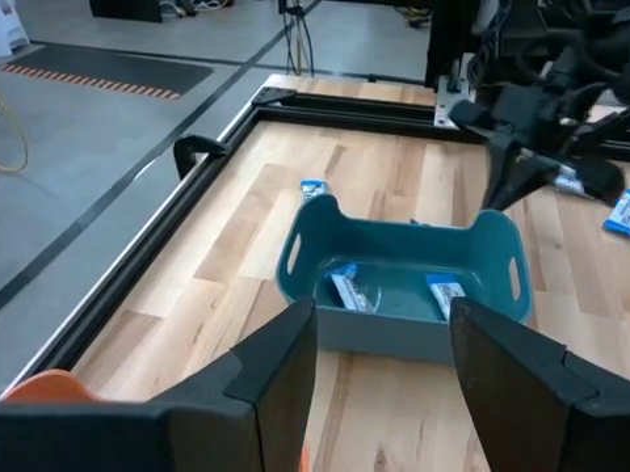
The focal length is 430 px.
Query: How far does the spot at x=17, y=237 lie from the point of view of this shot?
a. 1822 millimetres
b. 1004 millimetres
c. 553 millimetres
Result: a
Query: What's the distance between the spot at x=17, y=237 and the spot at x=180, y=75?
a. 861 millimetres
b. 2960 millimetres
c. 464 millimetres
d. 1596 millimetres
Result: d
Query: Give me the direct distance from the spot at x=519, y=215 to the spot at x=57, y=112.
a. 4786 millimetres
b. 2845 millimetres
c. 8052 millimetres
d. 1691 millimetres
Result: b
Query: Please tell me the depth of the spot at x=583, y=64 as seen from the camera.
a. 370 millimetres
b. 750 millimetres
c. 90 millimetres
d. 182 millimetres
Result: a
